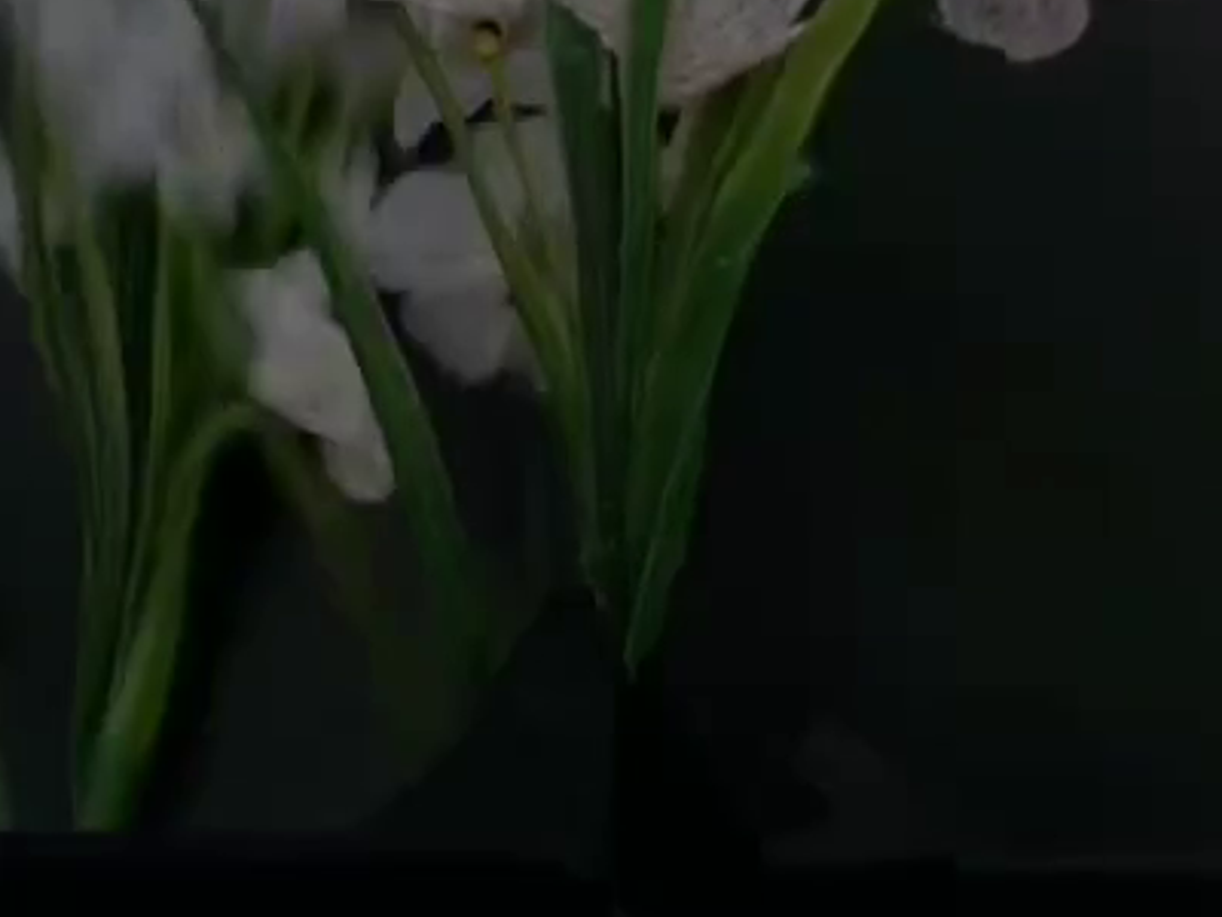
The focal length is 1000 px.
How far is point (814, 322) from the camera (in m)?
0.18
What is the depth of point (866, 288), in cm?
17.6
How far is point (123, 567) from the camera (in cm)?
19.5
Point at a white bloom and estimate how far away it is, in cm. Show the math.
Location: (303, 374)
Edge pixels: (264, 270), (348, 497)
Span in the image = √((348 − 264)² + (497 − 270)²) = 242 px
Real span ≈ 4.8 cm
Depth = focal length × real span ÷ span in the image = 1000 × 4.8 ÷ 242 = 19.8 cm
